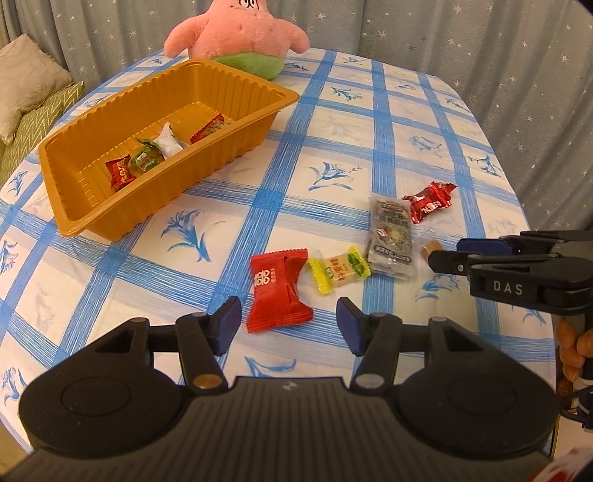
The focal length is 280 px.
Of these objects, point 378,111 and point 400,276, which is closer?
point 400,276

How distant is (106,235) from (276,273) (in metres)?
0.162

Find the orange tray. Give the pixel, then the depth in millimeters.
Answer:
[74,223], 165 millimeters

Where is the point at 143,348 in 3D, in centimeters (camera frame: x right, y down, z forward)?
(-4.5, 3.5, 7.1)

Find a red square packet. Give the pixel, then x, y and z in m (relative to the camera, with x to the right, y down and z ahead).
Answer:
[278, 291], at (-0.008, 0.039, 0.190)

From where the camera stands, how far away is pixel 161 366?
0.564 ft

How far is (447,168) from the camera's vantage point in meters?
0.323

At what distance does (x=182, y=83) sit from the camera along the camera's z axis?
34.8 cm

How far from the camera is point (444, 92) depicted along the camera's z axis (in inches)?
19.86

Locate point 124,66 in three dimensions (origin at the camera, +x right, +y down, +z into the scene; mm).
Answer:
(-590, -602, 722)

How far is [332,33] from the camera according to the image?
21.61 inches

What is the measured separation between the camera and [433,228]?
10.35 inches

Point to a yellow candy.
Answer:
[340, 270]

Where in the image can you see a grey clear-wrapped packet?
(390,232)

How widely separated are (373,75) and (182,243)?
520mm

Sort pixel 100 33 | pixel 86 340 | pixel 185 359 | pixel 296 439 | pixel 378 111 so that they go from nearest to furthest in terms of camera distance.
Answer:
pixel 296 439
pixel 185 359
pixel 86 340
pixel 378 111
pixel 100 33

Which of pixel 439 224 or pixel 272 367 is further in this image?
pixel 439 224

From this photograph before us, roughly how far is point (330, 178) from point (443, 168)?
166 mm

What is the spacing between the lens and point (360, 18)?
0.508 meters

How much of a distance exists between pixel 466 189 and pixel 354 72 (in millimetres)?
364

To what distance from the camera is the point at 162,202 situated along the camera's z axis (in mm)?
254
